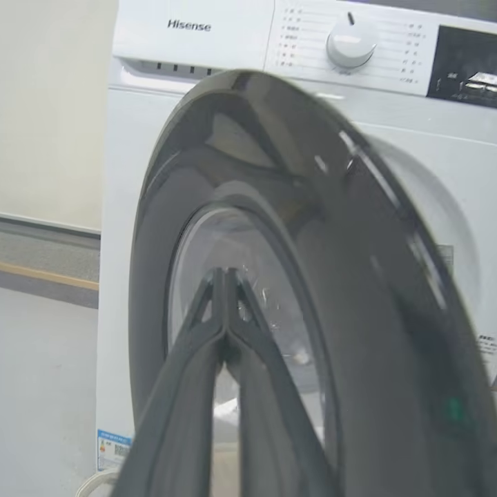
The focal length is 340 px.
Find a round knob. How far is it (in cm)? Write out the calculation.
Location: (351, 42)
Edge pixels: (330, 32), (372, 53)
Size in the image = √((372 - 330)² + (53 - 32)²) = 47 px
Physical size ≈ 5.2 cm
Depth = focal length · physical size / size in the image = 340 · 5.2 / 47 = 37.6 cm
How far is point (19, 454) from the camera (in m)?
0.668
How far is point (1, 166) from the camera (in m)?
1.324
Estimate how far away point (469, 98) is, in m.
0.375
